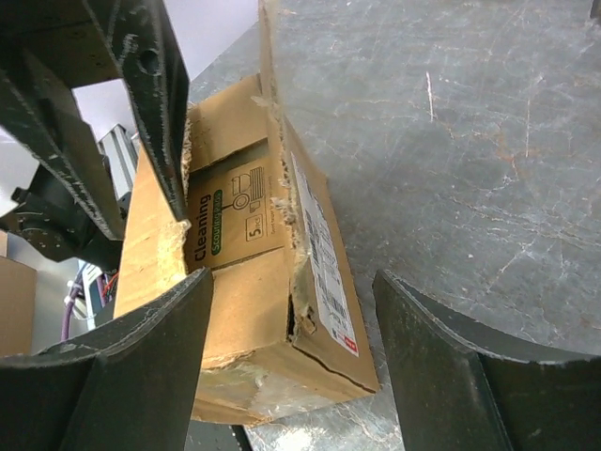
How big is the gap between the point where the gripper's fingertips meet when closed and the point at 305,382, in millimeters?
82

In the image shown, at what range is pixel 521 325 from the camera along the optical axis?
233 millimetres

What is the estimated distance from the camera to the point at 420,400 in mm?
94

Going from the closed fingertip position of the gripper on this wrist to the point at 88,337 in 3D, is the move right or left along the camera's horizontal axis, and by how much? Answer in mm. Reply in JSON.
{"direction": "left", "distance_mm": 46}

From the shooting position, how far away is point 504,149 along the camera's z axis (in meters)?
0.293

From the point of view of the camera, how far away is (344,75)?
1.409 feet

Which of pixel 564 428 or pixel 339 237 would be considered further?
pixel 339 237

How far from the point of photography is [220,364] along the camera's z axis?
16.6 cm

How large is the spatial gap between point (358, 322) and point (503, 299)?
0.324ft

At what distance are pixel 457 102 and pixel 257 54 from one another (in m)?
0.327

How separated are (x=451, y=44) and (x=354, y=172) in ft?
0.557

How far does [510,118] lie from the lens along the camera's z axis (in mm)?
304

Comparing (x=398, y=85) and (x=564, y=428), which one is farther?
(x=398, y=85)

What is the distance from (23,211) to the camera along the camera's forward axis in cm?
32.5

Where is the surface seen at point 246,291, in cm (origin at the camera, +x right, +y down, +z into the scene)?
(-2.7, 3.3, 18.8)

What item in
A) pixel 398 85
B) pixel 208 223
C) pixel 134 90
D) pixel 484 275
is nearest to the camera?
pixel 134 90

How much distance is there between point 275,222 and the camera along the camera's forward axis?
0.215 m

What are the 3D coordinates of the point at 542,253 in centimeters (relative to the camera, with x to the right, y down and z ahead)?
(16.5, 1.8, 24.6)

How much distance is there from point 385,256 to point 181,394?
0.722 feet

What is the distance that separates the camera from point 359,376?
22.0 cm

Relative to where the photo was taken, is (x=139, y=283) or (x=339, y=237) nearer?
(x=139, y=283)

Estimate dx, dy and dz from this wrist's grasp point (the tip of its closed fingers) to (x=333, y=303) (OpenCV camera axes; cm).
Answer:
(2.2, 2.4, 6.7)

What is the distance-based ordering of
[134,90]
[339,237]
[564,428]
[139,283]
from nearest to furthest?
[564,428], [134,90], [139,283], [339,237]

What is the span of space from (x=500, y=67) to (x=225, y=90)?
249mm

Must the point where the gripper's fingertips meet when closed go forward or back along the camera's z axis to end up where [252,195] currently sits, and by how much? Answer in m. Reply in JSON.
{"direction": "forward", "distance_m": 0.083}

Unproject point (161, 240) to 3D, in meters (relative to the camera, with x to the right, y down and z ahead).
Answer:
(-0.081, 0.008, 0.216)

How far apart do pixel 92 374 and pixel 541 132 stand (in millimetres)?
333
